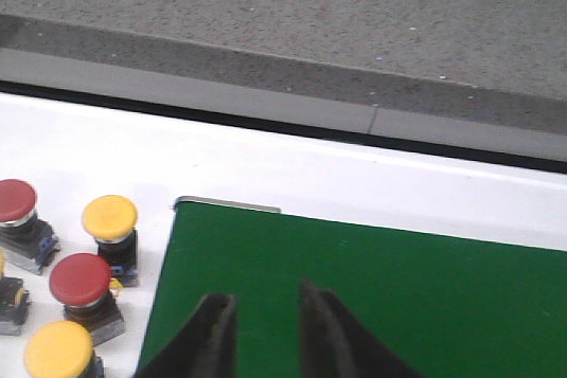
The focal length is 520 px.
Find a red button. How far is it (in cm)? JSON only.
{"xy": [80, 279], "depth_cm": 33.3}
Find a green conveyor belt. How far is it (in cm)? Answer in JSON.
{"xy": [496, 321], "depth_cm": 35.0}
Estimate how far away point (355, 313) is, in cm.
34.4
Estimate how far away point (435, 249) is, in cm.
38.1
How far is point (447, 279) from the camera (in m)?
0.366
